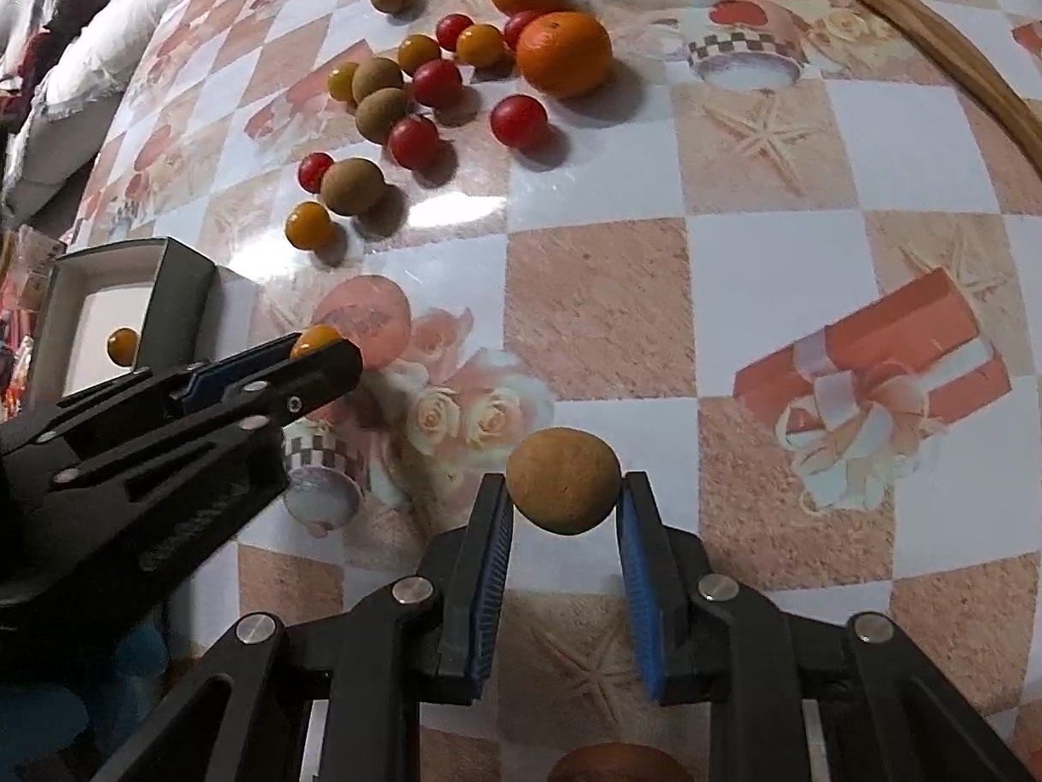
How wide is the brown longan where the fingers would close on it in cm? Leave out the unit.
2.5
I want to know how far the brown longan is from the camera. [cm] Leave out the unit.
10.5
